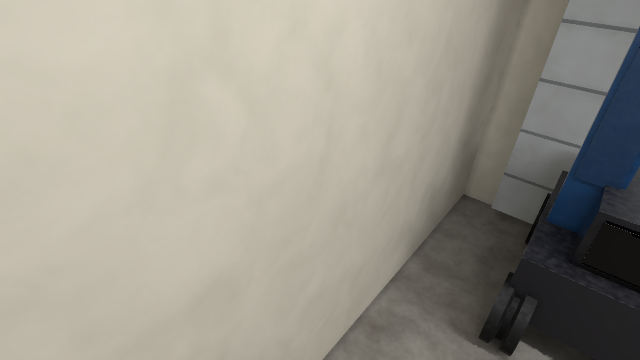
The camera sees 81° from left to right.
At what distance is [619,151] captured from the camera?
230.4cm

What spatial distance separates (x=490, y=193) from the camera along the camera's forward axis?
425.5 centimetres

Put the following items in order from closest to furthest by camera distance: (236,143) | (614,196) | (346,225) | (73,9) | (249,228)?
(73,9)
(236,143)
(249,228)
(346,225)
(614,196)

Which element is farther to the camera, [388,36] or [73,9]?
[388,36]

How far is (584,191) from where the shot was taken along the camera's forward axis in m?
2.529

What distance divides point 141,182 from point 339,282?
1.599m

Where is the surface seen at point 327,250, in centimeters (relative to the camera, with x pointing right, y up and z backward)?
(4.0, -37.3, -198.3)

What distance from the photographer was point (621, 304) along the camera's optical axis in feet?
7.061

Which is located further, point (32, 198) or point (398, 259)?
point (398, 259)

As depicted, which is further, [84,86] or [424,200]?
[424,200]

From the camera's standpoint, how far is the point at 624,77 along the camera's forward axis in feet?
7.107

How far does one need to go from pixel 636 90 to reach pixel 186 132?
2477mm

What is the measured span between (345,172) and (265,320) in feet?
2.572

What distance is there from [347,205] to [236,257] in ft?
2.505

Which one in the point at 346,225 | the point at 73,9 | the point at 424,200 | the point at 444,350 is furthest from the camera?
the point at 424,200

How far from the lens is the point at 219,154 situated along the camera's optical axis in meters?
1.114

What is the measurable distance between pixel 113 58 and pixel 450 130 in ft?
8.724

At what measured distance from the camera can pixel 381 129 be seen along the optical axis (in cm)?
195.1

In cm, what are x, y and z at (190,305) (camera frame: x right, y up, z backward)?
(-43.8, -42.4, -126.8)

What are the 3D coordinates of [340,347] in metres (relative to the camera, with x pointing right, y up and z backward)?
(0.147, -1.199, -2.683)

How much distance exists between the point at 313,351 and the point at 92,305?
1.715 meters

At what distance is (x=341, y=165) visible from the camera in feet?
5.741

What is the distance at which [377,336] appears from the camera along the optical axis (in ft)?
9.108
